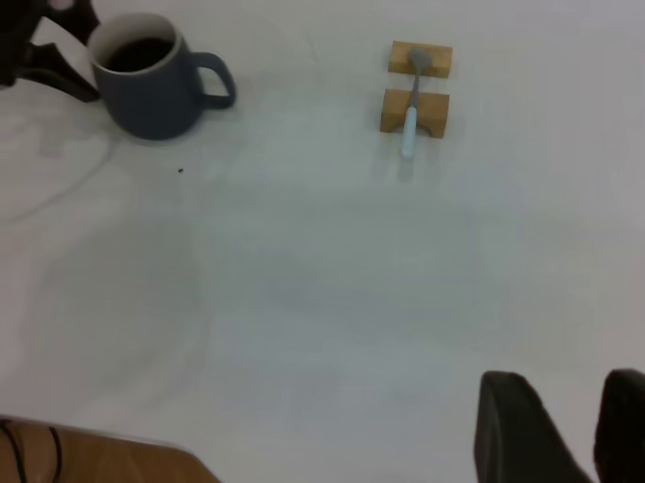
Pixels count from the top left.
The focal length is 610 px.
### Could you estimate how far the spot at pixel x=599, y=277 is from the camera?
(A) 13 inches
(B) 21 inches
(C) 34 inches
B

### Between the spot at pixel x=588, y=411 and the spot at pixel x=160, y=450, how far is it?
(A) 57 inches
(B) 13 inches
(C) 6 inches
(D) 27 inches
B

### 9 inches: is the spot at pixel x=588, y=411 farther than that from the camera?
(A) Yes
(B) No
A

